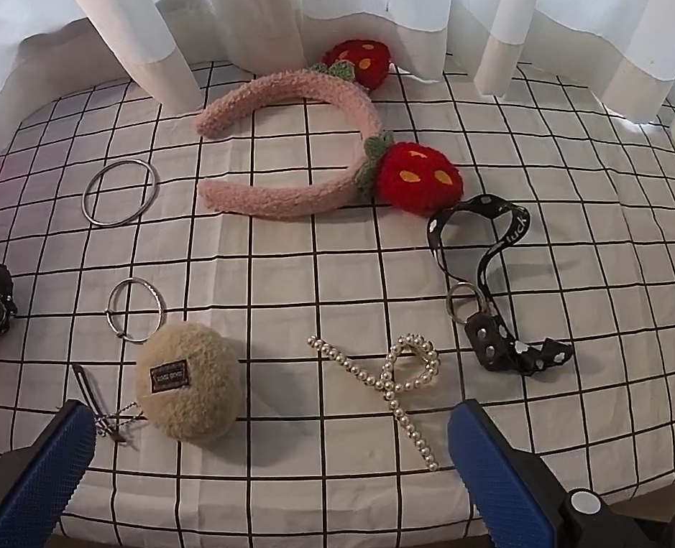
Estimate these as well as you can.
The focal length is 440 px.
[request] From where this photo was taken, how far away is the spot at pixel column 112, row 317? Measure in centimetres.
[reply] About 27.4 centimetres.
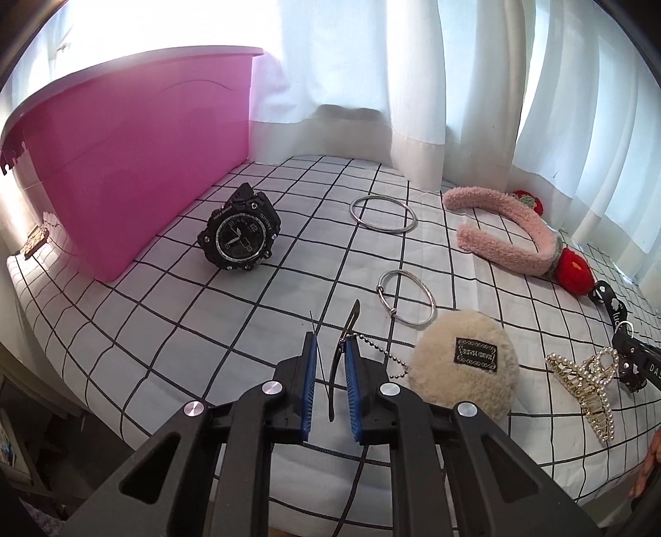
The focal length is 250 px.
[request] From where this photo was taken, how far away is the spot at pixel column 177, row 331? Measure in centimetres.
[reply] About 14.9 centimetres.
